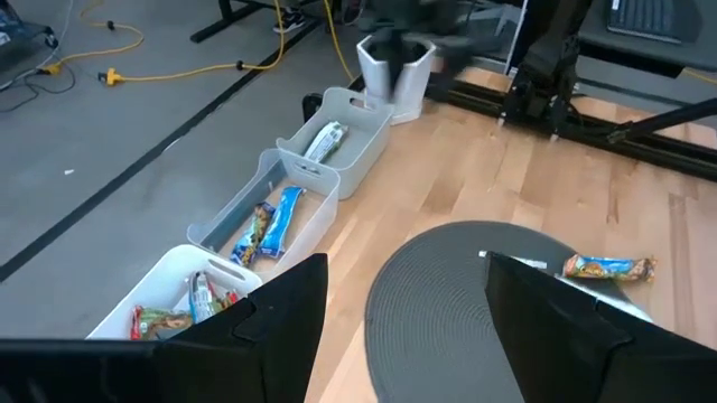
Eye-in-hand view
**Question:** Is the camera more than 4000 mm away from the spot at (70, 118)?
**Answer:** No

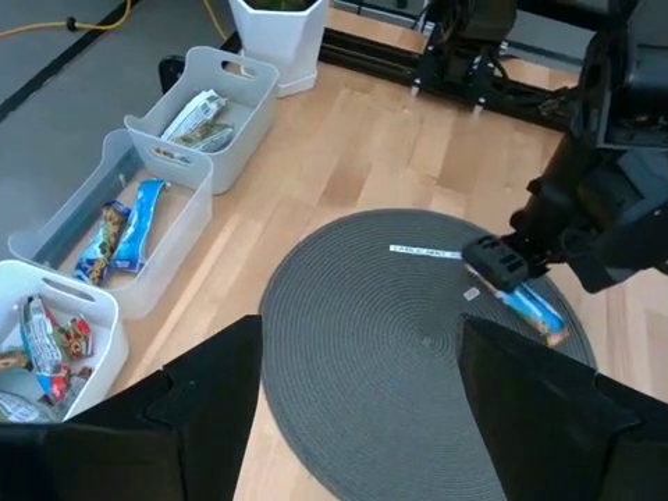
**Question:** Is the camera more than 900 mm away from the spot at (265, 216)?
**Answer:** No

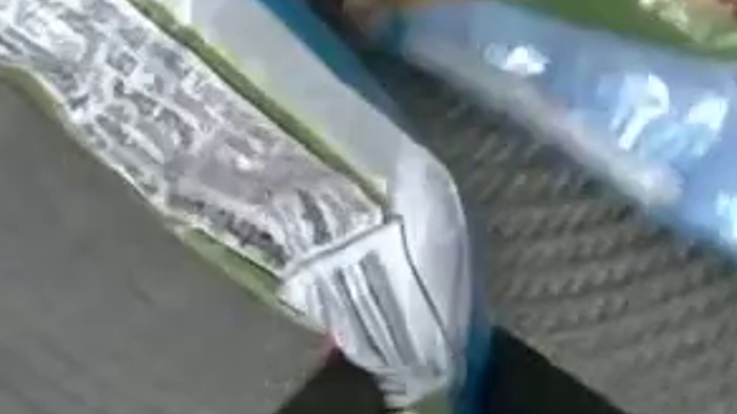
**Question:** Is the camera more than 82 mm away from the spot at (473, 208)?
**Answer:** Yes

